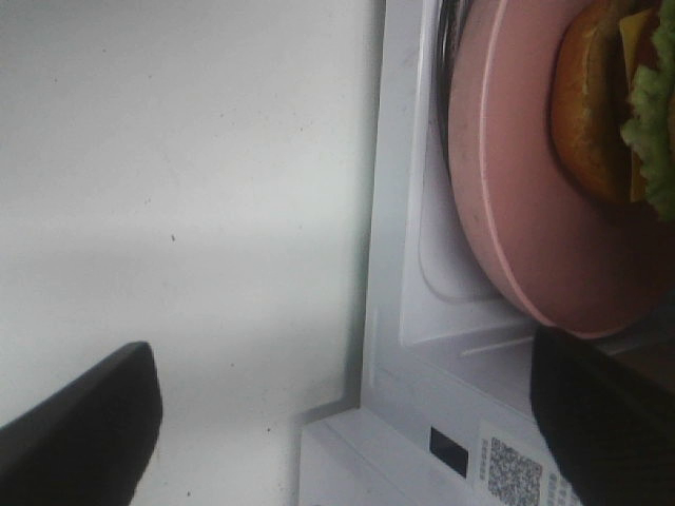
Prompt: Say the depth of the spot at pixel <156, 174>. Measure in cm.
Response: 21 cm or so.

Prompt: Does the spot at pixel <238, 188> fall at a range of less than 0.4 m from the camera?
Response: yes

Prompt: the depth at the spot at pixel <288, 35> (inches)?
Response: 9 in.

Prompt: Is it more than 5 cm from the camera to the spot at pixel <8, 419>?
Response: yes

